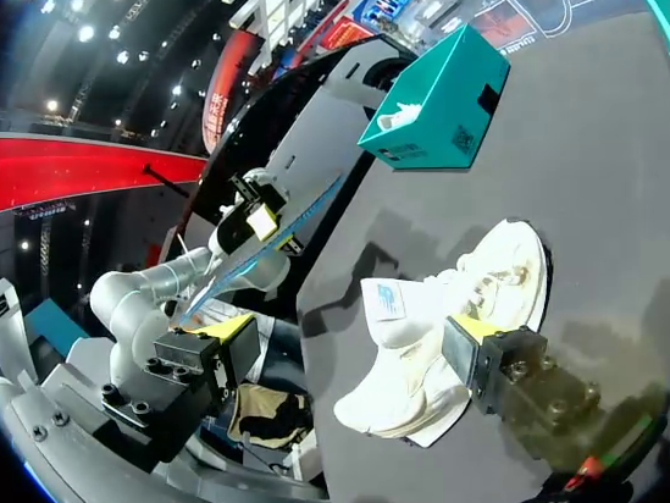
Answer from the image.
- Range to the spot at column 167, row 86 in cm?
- Somewhere near 418.8 cm.
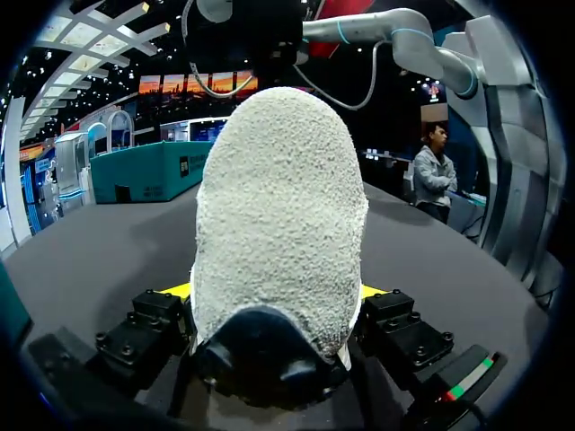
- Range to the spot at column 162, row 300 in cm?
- Somewhere near 6.8 cm.
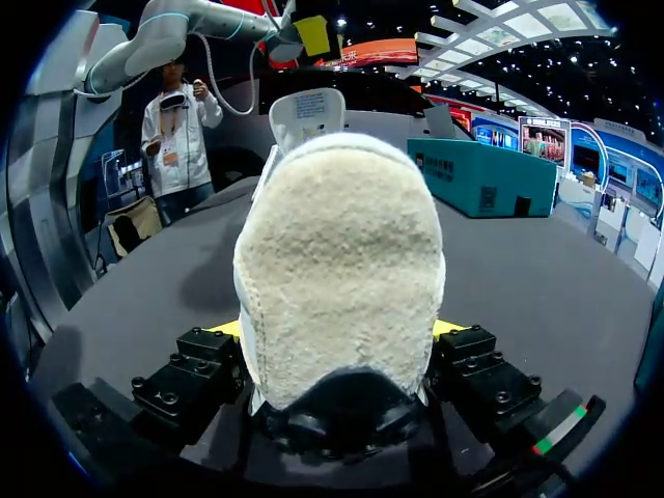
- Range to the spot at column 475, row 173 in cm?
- Somewhere near 32.1 cm.
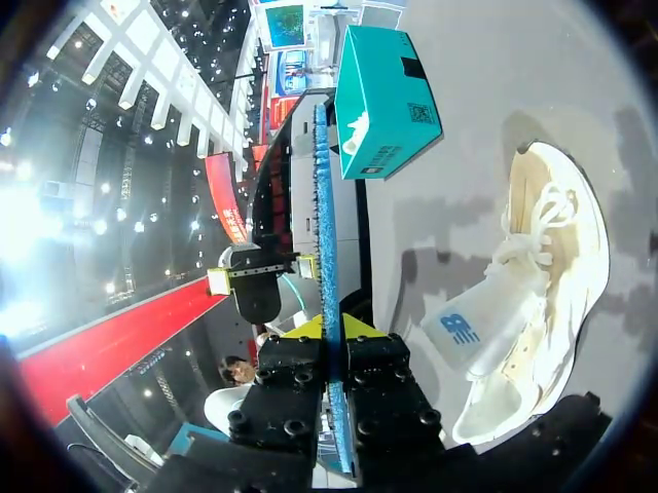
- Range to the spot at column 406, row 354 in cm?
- Somewhere near 7.7 cm.
